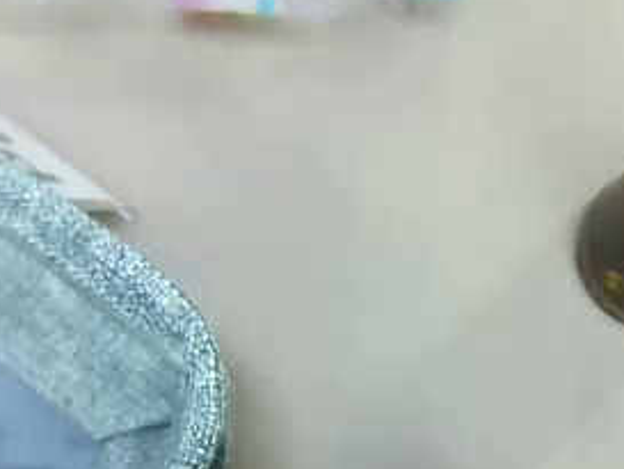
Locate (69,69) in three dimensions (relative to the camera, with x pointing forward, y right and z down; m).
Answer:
(0.279, -0.084, -0.058)

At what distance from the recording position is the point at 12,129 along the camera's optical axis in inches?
10.29

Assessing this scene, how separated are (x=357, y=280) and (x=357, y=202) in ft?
0.09

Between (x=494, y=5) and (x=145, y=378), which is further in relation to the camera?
(x=494, y=5)

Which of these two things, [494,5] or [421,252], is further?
[494,5]

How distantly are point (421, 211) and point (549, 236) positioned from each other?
0.151 ft

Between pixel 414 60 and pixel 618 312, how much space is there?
0.372 ft

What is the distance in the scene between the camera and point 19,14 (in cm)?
28.3

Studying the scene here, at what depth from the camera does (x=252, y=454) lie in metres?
0.25

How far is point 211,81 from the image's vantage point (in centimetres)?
28.2

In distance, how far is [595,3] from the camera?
30.5cm

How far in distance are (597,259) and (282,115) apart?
0.12 metres

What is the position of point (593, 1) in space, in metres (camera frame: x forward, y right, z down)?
(0.305, 0.108, -0.094)

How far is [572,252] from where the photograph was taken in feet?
0.92

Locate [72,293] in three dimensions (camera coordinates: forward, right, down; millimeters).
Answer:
(239, -71, 16)

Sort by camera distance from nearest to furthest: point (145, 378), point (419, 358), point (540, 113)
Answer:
point (145, 378)
point (419, 358)
point (540, 113)

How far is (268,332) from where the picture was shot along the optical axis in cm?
26.3

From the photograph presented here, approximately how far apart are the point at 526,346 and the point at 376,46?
0.384 feet

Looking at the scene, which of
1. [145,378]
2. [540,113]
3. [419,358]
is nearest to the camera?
[145,378]

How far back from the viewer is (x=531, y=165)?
0.28m

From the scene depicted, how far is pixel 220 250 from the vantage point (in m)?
0.27
